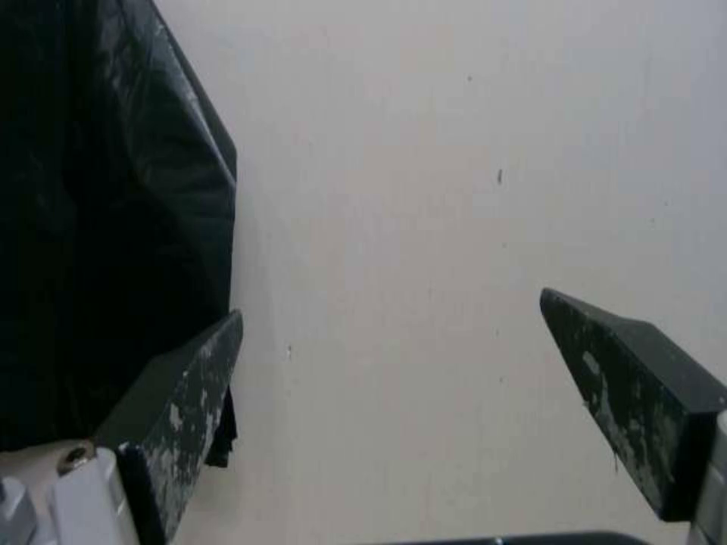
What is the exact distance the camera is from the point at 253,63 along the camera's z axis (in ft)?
1.223

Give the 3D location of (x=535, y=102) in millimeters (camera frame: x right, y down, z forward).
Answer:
(180, -134, 383)

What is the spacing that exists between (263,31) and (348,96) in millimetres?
98

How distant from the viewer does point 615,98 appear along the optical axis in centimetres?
38.6

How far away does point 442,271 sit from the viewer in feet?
1.283

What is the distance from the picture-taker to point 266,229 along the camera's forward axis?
382mm

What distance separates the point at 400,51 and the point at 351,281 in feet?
0.602

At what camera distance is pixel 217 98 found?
37.4 centimetres

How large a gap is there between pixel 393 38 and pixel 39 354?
41.8 centimetres

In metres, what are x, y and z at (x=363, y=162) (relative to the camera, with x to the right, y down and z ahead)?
(-0.001, -0.086, 0.382)

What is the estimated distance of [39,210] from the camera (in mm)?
338

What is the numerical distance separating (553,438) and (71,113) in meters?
0.539

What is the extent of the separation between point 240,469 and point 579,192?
1.400 feet

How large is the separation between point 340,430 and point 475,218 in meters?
0.223

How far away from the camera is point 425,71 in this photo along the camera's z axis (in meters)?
0.378

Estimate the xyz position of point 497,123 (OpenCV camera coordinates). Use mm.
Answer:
(140, -118, 384)

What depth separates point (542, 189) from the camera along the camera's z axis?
389 millimetres

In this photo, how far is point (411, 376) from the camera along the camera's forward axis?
15.63 inches
